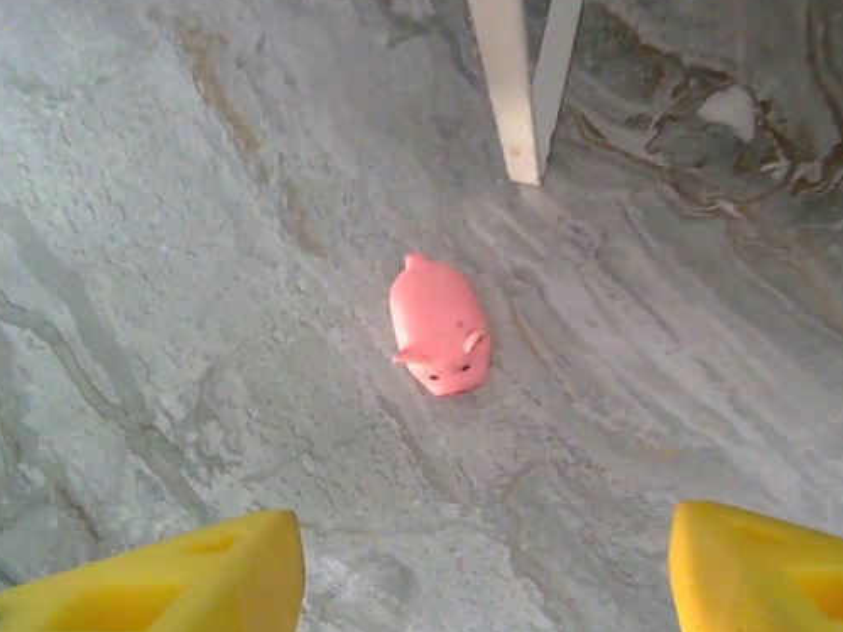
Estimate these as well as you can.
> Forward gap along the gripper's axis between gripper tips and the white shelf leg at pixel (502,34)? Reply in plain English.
The forward offset of the white shelf leg at pixel (502,34) from the gripper's fingertips along the gripper's axis is 0.089 meters.
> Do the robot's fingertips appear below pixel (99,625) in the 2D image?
No.
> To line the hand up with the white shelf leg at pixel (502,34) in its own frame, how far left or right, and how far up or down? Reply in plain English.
The in-plane displacement from the gripper axis to the white shelf leg at pixel (502,34) amounts to 0.005 meters to the right and 0.060 meters up.
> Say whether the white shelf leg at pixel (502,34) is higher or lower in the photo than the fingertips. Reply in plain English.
In the photo, the white shelf leg at pixel (502,34) appears higher than the fingertips.
